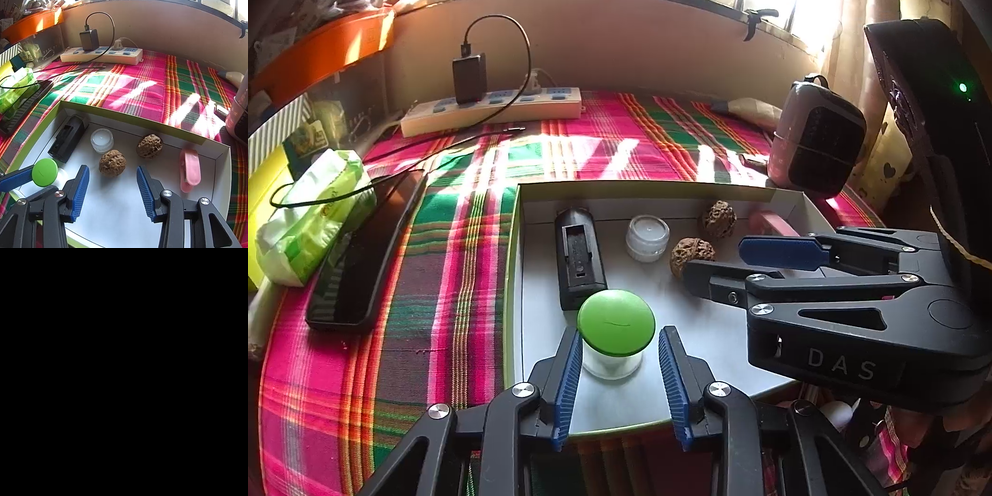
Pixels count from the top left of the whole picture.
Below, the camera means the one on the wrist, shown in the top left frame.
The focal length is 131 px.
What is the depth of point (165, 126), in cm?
13.7
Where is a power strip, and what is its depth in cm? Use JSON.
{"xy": [116, 58], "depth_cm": 29.3}
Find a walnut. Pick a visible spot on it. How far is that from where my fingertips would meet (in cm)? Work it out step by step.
Where the fingertips would meet: at (112, 171), depth ≈ 12.9 cm
Walnut: at (112, 163), depth ≈ 12.9 cm
Ahead = object depth − fingertip depth = 12.9 − 12.9 = 0.0 cm
Right of the fingertips ≈ 0.0 cm
Down from the fingertips ≈ -0.9 cm
Total distance = √(ahead² + right² + down²) = √(0.0² + 0.0² + (-0.9)²) = 0.9 cm
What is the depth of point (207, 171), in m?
0.129
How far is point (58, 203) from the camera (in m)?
0.068
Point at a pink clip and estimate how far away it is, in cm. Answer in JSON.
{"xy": [189, 169], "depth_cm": 11.4}
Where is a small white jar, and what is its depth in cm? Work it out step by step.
Pixel: (102, 140)
Edge pixels: (92, 146), (112, 134)
Apparent span = √((112 − 92)² + (146 − 134)²) = 23 px
Physical span ≈ 2.7 cm
Distance = focal length × physical span ÷ apparent span = 131 × 2.7 ÷ 23 = 15.4 cm
